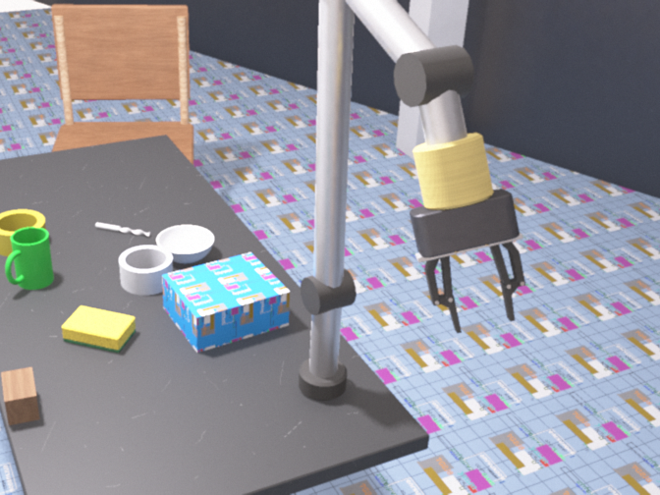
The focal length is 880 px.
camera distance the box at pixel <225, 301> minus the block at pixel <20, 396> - 0.2 m
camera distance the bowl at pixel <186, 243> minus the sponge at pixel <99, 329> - 0.3 m
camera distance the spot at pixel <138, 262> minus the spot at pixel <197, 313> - 0.2 m
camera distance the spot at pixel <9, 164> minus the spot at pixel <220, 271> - 0.5 m
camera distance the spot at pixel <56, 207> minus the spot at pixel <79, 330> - 0.4 m
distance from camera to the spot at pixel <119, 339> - 1.4 m
